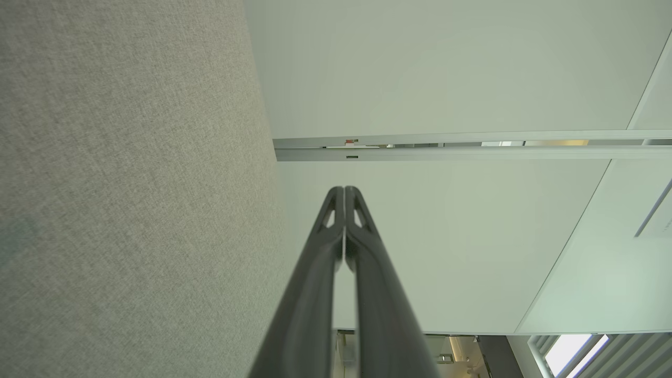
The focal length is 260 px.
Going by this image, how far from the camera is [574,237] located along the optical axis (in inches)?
34.00

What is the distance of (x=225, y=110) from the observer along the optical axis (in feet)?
0.880

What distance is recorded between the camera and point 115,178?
150 mm

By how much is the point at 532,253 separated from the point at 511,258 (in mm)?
72

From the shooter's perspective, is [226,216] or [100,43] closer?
[100,43]

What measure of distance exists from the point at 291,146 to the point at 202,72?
520mm

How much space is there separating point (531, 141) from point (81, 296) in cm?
90.3

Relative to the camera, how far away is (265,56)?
62.6 cm

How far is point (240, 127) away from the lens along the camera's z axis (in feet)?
0.982

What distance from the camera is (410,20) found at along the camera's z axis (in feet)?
1.852

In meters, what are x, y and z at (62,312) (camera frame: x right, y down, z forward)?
(-0.141, 0.067, 0.122)

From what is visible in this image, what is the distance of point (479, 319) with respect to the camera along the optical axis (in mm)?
1127

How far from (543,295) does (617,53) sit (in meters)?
0.923

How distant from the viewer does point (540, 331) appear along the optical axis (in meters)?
1.145

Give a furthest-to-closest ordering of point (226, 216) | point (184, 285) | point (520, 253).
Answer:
point (520, 253)
point (226, 216)
point (184, 285)

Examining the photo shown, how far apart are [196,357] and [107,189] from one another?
0.164 m

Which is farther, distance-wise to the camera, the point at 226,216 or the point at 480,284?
the point at 480,284

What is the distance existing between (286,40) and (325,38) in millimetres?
93

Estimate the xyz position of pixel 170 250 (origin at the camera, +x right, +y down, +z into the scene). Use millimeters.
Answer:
(-126, 52, 191)

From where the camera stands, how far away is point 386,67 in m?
0.618

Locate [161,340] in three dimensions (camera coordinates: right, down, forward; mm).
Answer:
(-129, 117, 182)

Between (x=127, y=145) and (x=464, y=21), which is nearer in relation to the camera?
(x=127, y=145)

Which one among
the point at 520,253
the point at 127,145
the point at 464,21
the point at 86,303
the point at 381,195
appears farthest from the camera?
the point at 520,253
